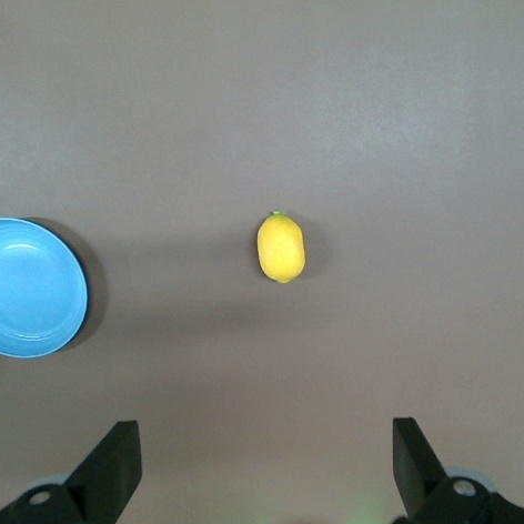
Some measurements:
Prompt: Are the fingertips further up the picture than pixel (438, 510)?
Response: Yes.

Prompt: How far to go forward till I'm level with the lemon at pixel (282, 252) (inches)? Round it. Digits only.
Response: 15

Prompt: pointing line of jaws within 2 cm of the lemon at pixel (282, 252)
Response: No.

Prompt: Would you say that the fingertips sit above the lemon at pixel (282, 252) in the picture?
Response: No.

